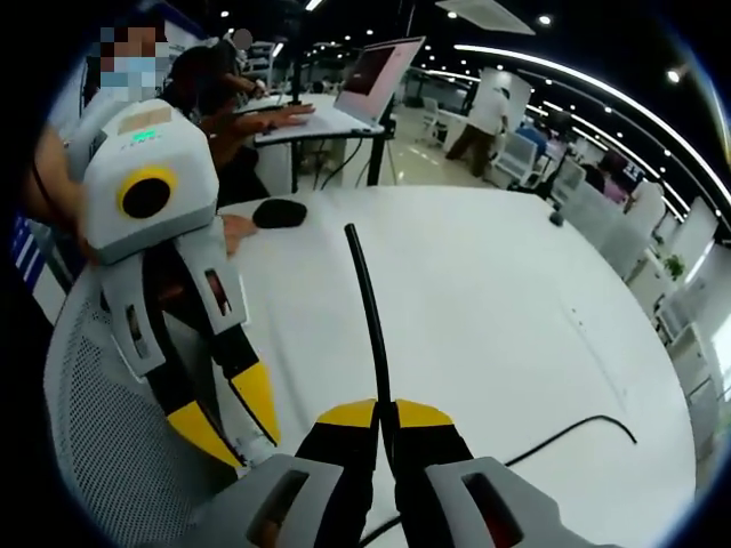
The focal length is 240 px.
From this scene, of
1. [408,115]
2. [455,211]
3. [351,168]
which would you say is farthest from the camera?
[408,115]

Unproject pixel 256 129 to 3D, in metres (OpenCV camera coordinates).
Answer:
(-0.235, -0.301, 0.357)

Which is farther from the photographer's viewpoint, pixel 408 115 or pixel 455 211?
pixel 408 115

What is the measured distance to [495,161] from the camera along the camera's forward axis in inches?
92.36

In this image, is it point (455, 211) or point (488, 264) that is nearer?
point (488, 264)

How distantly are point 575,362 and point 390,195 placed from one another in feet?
1.705

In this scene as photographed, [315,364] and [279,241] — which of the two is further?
[279,241]

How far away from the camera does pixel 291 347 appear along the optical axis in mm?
253

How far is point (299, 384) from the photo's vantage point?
227 millimetres

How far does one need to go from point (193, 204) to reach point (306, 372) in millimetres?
203

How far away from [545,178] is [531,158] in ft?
2.446

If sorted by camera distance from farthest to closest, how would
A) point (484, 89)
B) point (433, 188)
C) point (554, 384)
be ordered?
point (484, 89), point (433, 188), point (554, 384)

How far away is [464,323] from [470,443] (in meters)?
0.165

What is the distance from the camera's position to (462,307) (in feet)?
1.115

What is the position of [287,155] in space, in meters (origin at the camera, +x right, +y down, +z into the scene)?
(-0.624, -0.892, 1.431)

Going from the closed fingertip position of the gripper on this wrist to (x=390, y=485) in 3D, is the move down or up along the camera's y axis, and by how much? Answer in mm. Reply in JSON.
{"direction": "down", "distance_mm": 130}

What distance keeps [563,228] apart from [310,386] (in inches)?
38.07

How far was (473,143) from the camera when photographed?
2.901 metres

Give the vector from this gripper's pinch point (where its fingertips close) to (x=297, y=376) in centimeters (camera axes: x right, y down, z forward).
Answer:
(-8.8, 3.6, 10.7)

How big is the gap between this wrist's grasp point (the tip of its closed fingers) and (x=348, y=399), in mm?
121

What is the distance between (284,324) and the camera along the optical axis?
0.270 m

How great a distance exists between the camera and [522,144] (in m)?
1.923

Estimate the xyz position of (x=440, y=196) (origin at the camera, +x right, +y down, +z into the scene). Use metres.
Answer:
(0.165, -0.226, 0.586)

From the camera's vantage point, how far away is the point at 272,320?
271 millimetres

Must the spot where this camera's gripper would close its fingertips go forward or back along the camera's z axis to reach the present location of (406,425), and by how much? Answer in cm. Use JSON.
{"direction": "back", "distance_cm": 4.7}

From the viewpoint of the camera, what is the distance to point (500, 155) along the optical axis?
7.353ft

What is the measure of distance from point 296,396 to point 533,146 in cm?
280.2
